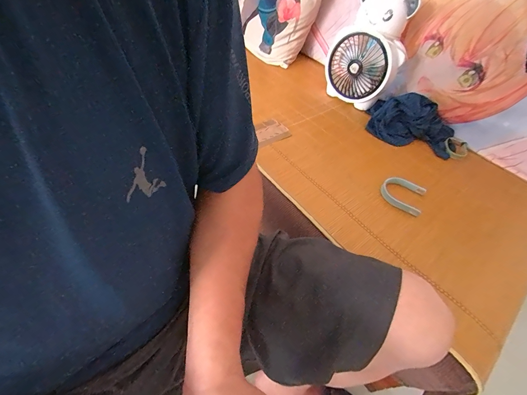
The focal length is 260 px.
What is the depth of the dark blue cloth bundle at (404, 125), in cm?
83.3
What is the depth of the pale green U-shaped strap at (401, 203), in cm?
64.4
